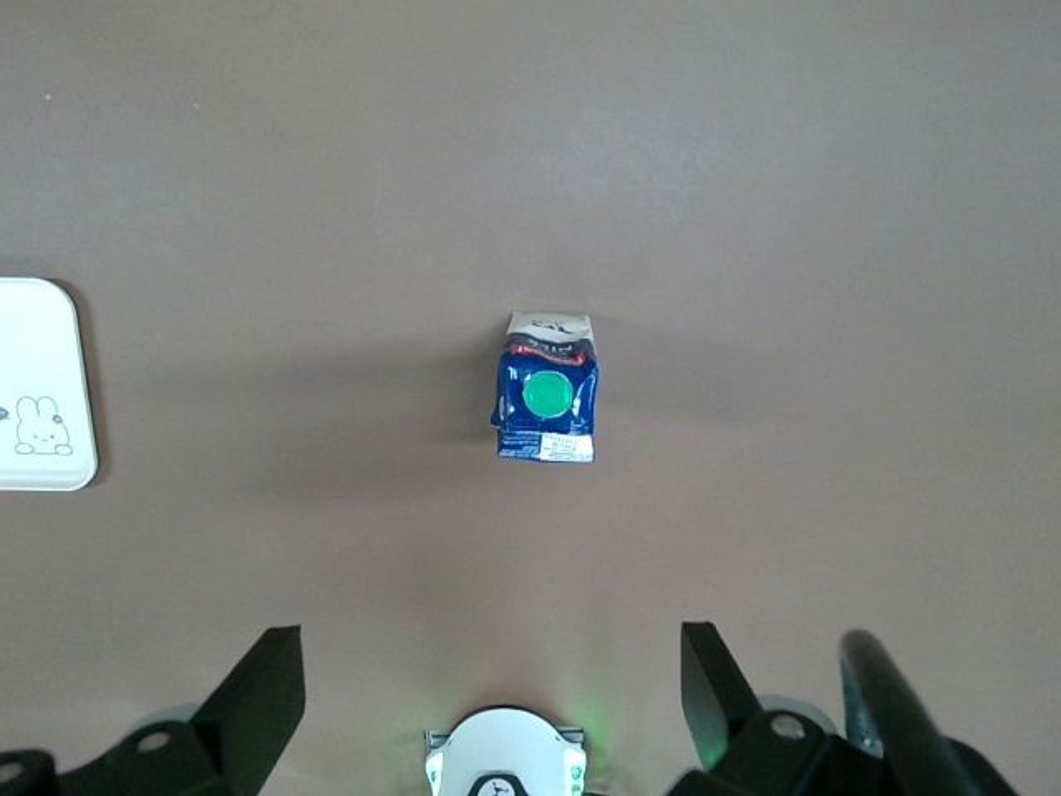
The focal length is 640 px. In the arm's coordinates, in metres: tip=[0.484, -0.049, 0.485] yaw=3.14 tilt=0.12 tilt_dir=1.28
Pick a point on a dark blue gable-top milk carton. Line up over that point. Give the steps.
Dark blue gable-top milk carton: pixel (547, 372)
Going straight down, the gripper lands at: (527, 391)
Gap right in the picture: about 0.014 m
Gap up in the picture: about 0.013 m
Picture right, in the arm's axes = (cos(yaw), sin(yaw)) = (cos(3.14), sin(3.14)) = (-1.000, 0.002)
Picture up, in the arm's axes = (-sin(yaw), cos(yaw)) = (-0.002, -1.000)
Move = gap right * picture right + gap up * picture up = 0.014 * (-1.000, 0.002) + 0.013 * (-0.002, -1.000) = (-0.014, -0.013) m
Goal = tip + move = (0.484, -0.049) + (-0.014, -0.013) = (0.470, -0.062) m
Distance to move = sqrt((-0.014)^2 + (-0.013)^2) = 0.019 m
Lined up before moving (within 0.02 m)? 0.019 < 0.02, so yes
